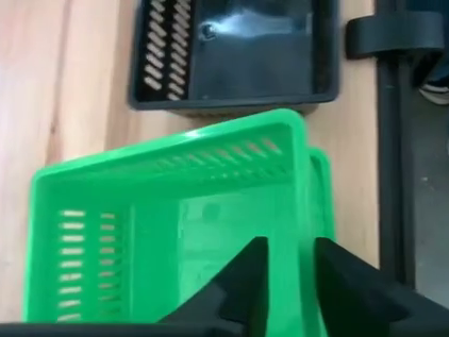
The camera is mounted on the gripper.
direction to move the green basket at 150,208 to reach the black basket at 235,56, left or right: right
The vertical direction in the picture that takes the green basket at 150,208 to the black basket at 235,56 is up.
